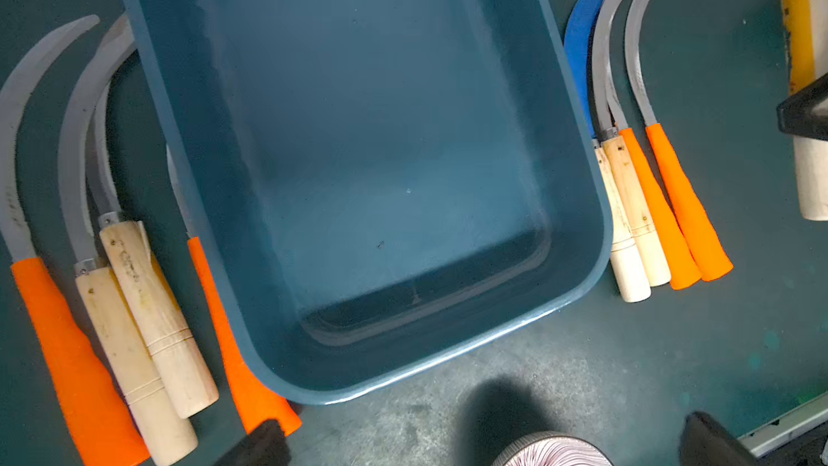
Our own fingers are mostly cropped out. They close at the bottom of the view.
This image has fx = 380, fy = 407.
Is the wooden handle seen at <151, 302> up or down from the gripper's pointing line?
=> In the gripper's frame, the vertical direction toward the wooden handle seen at <151, 302> is down.
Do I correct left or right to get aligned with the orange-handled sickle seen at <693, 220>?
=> Right, that's it.
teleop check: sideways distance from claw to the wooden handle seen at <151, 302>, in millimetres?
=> Estimate: 208 millimetres left.
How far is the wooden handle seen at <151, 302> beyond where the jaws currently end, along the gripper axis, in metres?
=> Looks like 0.139 metres.
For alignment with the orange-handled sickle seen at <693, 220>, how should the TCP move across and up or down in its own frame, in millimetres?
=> The gripper should go 203 millimetres right and 54 millimetres down.
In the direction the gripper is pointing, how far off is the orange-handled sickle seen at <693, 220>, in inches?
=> Approx. 9.8 inches.
